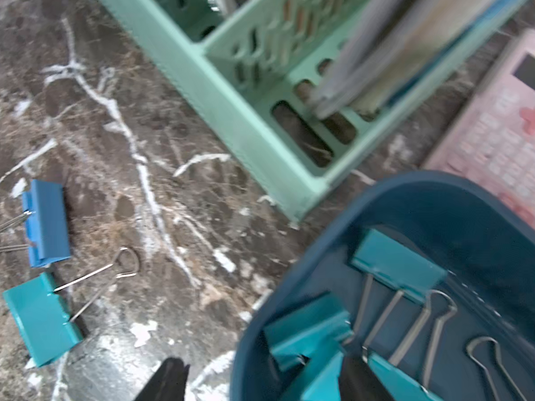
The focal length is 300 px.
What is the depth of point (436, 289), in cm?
20.0
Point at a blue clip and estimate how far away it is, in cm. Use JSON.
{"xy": [295, 334], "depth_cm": 17.9}
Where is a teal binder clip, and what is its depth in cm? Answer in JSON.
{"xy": [51, 334], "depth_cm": 19.1}
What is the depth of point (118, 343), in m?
0.201
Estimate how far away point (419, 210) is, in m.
0.182
